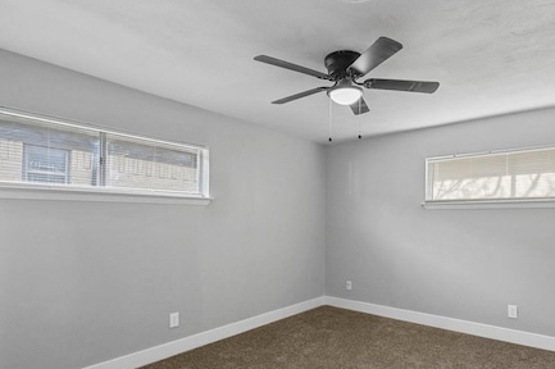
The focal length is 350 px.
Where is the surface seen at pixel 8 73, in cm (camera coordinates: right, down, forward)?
(-180, -73, 278)

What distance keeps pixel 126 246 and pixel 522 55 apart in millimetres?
3425

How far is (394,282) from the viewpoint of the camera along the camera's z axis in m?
4.31

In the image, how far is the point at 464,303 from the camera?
3.64m

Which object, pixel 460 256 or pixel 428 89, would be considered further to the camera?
pixel 460 256

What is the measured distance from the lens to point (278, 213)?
15.0 ft

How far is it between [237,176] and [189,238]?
92 centimetres

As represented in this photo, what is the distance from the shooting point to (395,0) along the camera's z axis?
71.6 inches

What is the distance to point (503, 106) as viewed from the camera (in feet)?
10.8

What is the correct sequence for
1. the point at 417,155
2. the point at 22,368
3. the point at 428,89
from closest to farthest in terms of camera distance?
the point at 428,89, the point at 22,368, the point at 417,155

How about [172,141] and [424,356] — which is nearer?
[424,356]

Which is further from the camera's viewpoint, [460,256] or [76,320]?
[460,256]

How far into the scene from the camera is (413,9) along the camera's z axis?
6.17 feet

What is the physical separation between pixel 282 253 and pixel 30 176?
8.81 feet

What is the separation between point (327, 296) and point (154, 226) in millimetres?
2772

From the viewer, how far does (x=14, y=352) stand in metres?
2.62

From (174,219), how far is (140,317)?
929 mm

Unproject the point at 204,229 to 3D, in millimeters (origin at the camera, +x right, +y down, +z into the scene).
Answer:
(-738, 491, 3787)

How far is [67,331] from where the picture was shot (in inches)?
112

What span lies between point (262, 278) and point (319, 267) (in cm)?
112

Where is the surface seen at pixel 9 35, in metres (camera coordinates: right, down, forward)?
(-1.63, -0.91, 2.55)

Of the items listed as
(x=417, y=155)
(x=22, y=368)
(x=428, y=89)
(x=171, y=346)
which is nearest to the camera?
(x=428, y=89)

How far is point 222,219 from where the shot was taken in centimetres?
396
